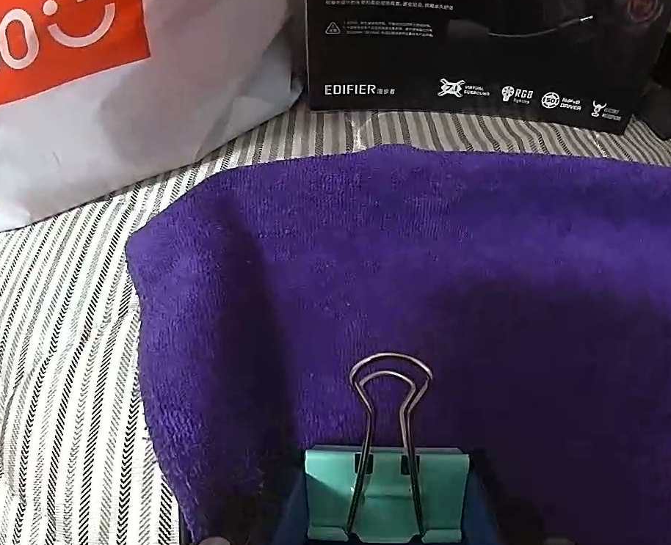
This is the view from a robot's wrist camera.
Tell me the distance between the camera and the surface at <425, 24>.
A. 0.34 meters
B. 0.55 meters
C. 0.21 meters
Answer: C
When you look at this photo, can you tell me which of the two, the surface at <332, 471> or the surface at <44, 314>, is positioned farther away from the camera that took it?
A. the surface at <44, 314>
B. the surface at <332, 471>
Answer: A
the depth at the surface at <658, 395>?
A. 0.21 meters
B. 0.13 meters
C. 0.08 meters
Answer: B
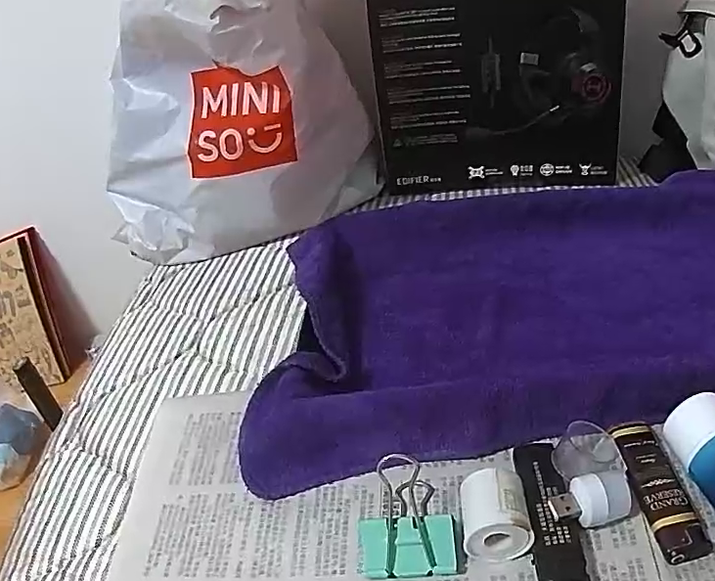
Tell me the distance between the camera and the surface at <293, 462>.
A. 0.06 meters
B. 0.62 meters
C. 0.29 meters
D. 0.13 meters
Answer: C
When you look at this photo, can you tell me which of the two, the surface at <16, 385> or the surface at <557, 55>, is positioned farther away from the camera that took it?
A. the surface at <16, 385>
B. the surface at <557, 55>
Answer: A
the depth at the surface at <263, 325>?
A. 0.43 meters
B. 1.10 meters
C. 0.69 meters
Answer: A
